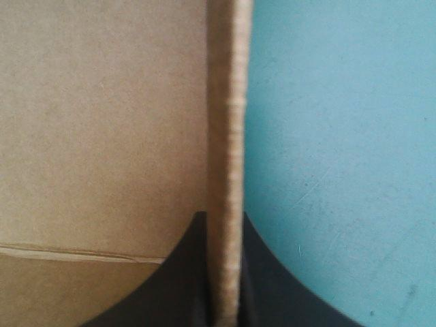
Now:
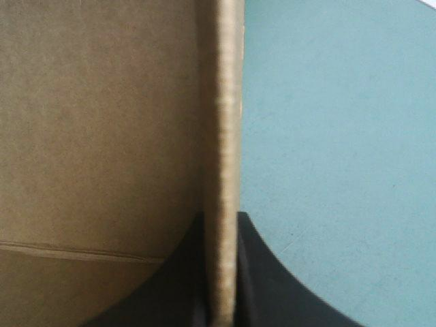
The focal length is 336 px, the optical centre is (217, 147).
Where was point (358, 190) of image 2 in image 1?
[376, 129]
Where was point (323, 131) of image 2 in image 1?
[329, 70]
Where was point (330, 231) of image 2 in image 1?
[344, 178]
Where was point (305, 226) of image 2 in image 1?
[316, 175]
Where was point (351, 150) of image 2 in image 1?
[365, 86]
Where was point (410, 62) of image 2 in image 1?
out of view
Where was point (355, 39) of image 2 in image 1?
out of view
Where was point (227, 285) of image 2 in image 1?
moved
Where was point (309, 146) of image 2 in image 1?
[314, 89]
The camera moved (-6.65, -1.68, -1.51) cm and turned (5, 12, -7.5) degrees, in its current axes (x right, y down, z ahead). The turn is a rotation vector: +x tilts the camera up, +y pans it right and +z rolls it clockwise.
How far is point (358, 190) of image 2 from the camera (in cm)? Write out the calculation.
Match in image 1: (376, 129)
Lens distortion: small
Without the rotation = (376, 129) rotated by (-5, -12, 7.5) degrees = (296, 174)
Disparity in x = 296 - 358 = -62 px
Pixels from centre = 296 - 217 = 79 px
Depth = (focal length * move right - pixels from centre * move ahead) / disparity = (336 * (-6.65) - 79 * (-1.51)) / (-62) = (-2234.4 - (-119.29)) / (-62) = -2115.11 / (-62) = 34.1 cm
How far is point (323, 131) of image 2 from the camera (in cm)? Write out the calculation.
Match in image 1: (329, 70)
Lens distortion: small
Without the rotation = (329, 70) rotated by (-5, -12, 7.5) degrees = (261, 113)
Disparity in x = 261 - 323 = -62 px
Pixels from centre = 261 - 217 = 44 px
Depth = (focal length * move right - pixels from centre * move ahead) / disparity = (336 * (-6.65) - 44 * (-1.51)) / (-62) = (-2234.4 - (-66.44)) / (-62) = -2167.96 / (-62) = 35.0 cm
